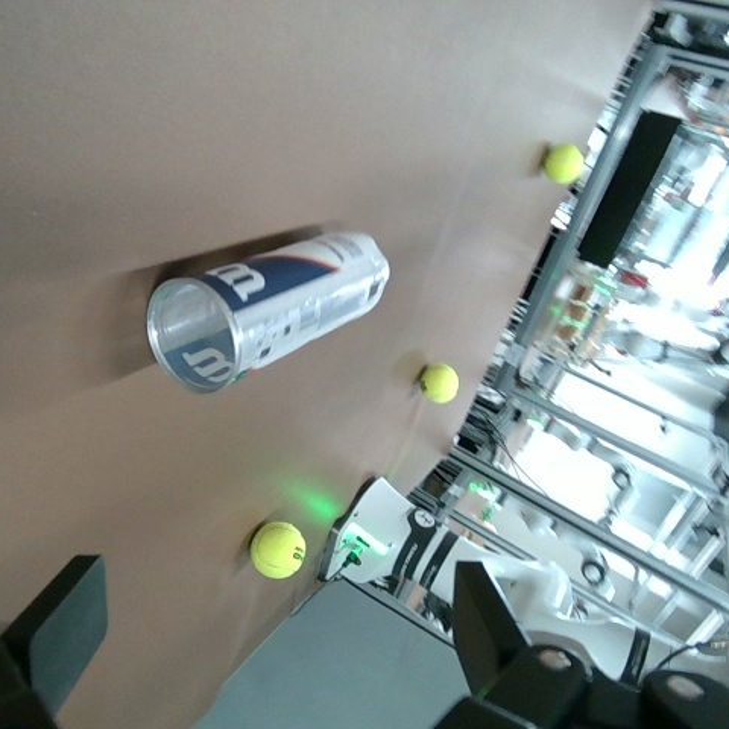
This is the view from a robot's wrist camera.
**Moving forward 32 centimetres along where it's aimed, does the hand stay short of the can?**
No.

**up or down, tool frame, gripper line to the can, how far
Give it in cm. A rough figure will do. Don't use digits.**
Seven centimetres up.

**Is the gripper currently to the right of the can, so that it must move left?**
Yes.

